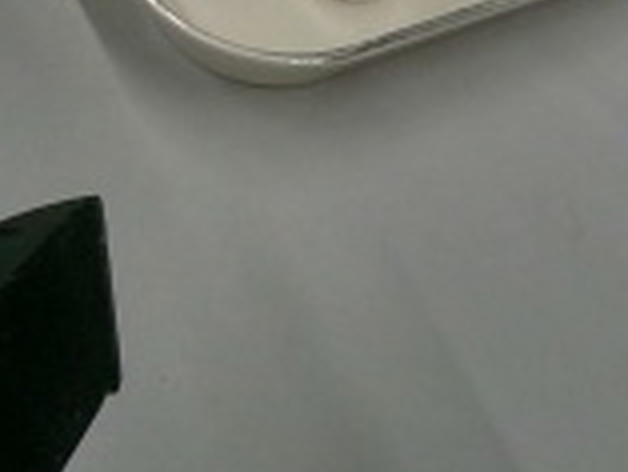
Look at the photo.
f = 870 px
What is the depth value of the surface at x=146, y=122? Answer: approx. 0.161m
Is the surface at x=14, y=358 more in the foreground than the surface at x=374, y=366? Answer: yes
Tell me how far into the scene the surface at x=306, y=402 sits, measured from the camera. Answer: approx. 0.146m
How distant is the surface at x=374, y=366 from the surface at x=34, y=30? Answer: approx. 0.087m
